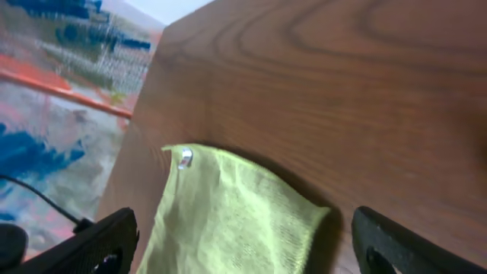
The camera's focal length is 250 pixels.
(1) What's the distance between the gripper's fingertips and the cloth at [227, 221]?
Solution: 0.17 m
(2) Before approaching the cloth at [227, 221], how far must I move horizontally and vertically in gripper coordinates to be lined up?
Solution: left by 0.01 m, down by 0.12 m
